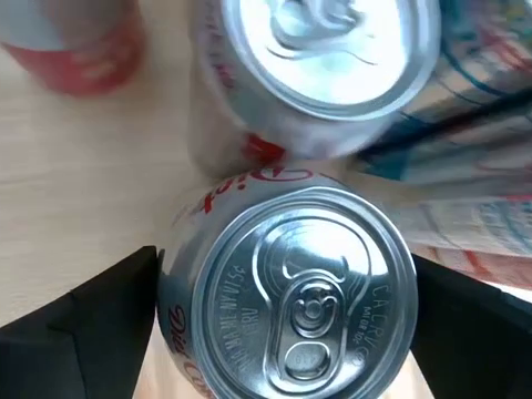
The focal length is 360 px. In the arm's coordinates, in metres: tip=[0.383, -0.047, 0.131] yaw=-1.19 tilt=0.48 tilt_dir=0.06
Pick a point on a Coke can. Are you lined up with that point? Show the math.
Coke can: at (288, 300)
Where the gripper would land: (282, 260)
Gap right in the image ≈ -0.007 m
Gap up in the image ≈ -0.006 m
Image right, in the arm's axes = (cos(yaw), sin(yaw)) = (cos(-1.19), sin(-1.19)) = (0.372, -0.928)
Image up, in the arm's axes = (-sin(yaw), cos(yaw)) = (0.928, 0.372)
Move = gap right · image right + gap up · image up = -0.007 · (0.372, -0.928) + (-0.006) · (0.928, 0.372) = (-0.008, 0.004) m
New position = tip + move = (0.383, -0.047) + (-0.008, 0.004) = (0.375, -0.043) m
Distance to move = √((-0.008)² + 0.004²) = 0.009 m
Lined up (within 0.02 m)? 0.009 < 0.02, so yes
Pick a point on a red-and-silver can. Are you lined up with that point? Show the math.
Red-and-silver can: at (74, 39)
Where the gripper would land: (282, 260)
Gap right in the image ≈ -0.070 m
Gap up in the image ≈ 0.078 m
Image right, in the arm's axes = (cos(yaw), sin(yaw)) = (cos(-1.19), sin(-1.19)) = (0.372, -0.928)
Image up, in the arm's axes = (-sin(yaw), cos(yaw)) = (0.928, 0.372)
Move = gap right · image right + gap up · image up = -0.070 · (0.372, -0.928) + 0.078 · (0.928, 0.372) = (0.046, 0.094) m
New position = tip + move = (0.383, -0.047) + (0.046, 0.094) = (0.429, 0.047) m
Distance to move = √(0.046² + 0.094²) = 0.105 m
Lined up (within 0.02 m)? 0.105 ≥ 0.02, so no
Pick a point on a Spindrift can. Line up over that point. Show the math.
Spindrift can: at (518, 42)
Where the gripper would land: (282, 260)
Gap right in the image ≈ 0.053 m
Gap up in the image ≈ 0.056 m
Image right, in the arm's axes = (cos(yaw), sin(yaw)) = (cos(-1.19), sin(-1.19)) = (0.372, -0.928)
Image up, in the arm's axes = (-sin(yaw), cos(yaw)) = (0.928, 0.372)
Move = gap right · image right + gap up · image up = 0.053 · (0.372, -0.928) + 0.056 · (0.928, 0.372) = (0.072, -0.028) m
New position = tip + move = (0.383, -0.047) + (0.072, -0.028) = (0.455, -0.075) m
Distance to move = √(0.072² + (-0.028)²) = 0.077 m
Lined up to begin with (within 0.02 m)? 0.077 ≥ 0.02, so no
